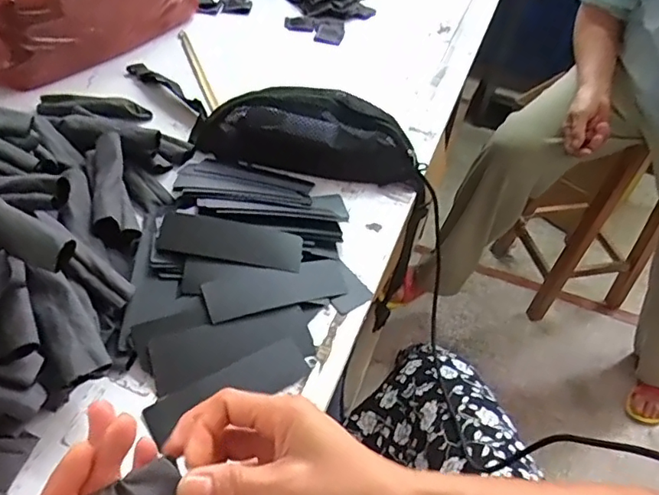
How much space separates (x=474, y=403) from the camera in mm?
659

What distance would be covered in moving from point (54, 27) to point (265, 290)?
482 mm

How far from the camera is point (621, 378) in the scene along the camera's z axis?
144.0 cm

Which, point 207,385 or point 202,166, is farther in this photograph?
point 202,166

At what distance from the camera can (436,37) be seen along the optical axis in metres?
1.011

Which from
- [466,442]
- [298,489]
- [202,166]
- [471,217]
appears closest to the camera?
[298,489]

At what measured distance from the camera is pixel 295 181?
27.56 inches

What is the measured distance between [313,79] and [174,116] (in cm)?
28.9

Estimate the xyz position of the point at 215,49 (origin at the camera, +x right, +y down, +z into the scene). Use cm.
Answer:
(-20.7, -35.9, 99.7)

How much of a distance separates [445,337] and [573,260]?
443mm

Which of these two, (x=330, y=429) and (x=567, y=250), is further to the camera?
(x=567, y=250)

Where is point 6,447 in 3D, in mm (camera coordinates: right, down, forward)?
(-256, 158, 435)

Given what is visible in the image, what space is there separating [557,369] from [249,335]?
3.802ft

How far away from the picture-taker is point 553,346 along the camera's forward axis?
149.6cm

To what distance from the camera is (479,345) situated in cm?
147.1

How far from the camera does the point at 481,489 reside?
0.330 m

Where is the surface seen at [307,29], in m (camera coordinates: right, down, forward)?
(-0.040, -0.391, 0.986)

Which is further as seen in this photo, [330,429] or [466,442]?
[466,442]

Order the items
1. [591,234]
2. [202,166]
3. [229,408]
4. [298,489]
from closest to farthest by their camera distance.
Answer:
[298,489]
[229,408]
[202,166]
[591,234]

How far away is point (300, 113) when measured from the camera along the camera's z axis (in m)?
0.701

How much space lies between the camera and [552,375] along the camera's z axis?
142.2cm

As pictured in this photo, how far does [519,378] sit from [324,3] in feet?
3.204

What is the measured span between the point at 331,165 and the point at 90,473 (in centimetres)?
50.3
